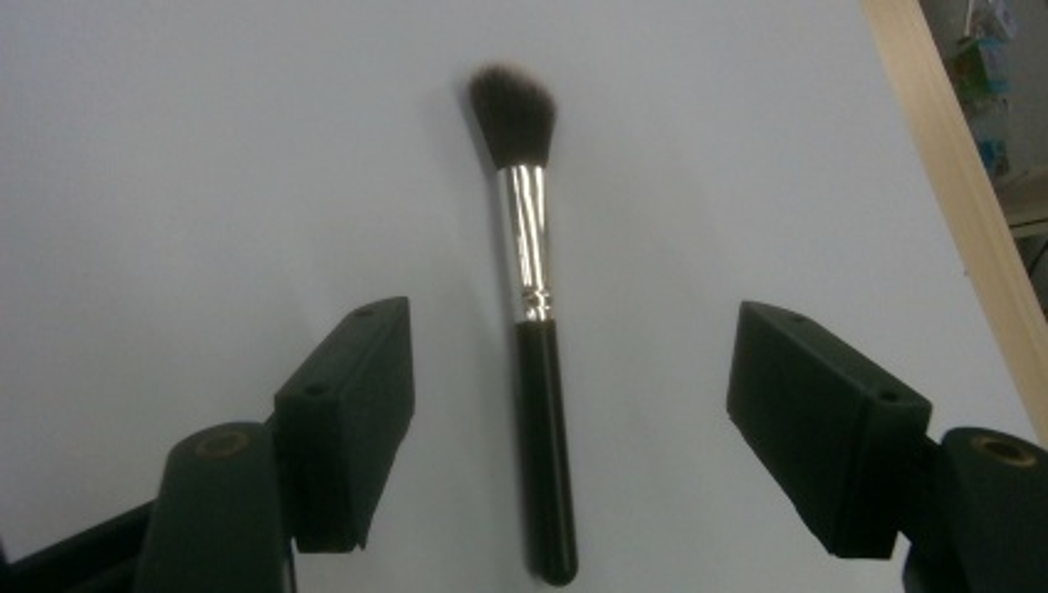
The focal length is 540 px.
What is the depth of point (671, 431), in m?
0.185
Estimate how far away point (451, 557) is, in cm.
15.1
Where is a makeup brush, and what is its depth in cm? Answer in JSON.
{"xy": [515, 107], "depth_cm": 16.2}
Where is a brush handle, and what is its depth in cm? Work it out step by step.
Position in the image: (547, 478)
Opposite edges: (526, 454), (568, 451)
Apparent size = √((568 − 526)² + (454 − 451)²) = 42 px
True size ≈ 1.2 cm
Depth = focal length × true size / apparent size = 540 × 1.2 / 42 = 15.4 cm
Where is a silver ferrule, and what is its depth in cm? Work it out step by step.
Position in the image: (522, 179)
Opposite edges: (519, 165), (533, 320)
Apparent size = √((533 − 519)² + (320 − 165)²) = 156 px
True size ≈ 4.7 cm
Depth = focal length × true size / apparent size = 540 × 4.7 / 156 = 16.3 cm
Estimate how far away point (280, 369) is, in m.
0.139
